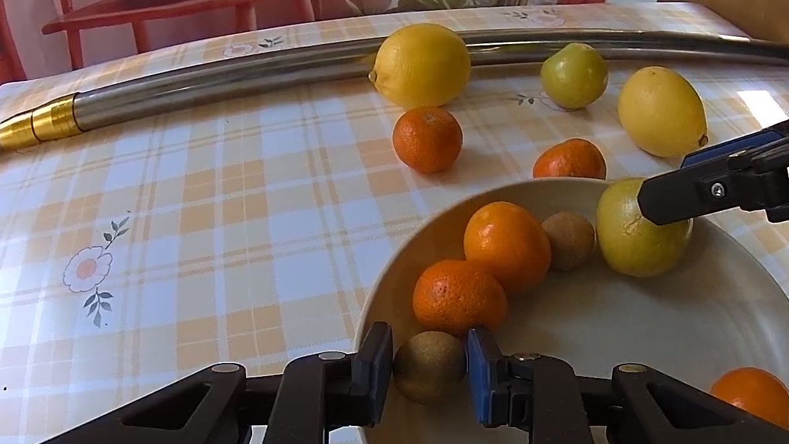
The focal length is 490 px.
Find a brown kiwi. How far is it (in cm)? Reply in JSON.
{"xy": [568, 239], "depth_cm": 20.6}
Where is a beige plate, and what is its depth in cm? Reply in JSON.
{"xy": [727, 300], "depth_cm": 20.0}
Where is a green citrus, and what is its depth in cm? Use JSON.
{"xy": [573, 75], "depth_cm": 30.1}
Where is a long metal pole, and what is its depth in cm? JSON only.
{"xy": [242, 83], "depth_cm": 30.9}
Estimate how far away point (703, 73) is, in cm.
39.3
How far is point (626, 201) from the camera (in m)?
0.194
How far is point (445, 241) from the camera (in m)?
0.204
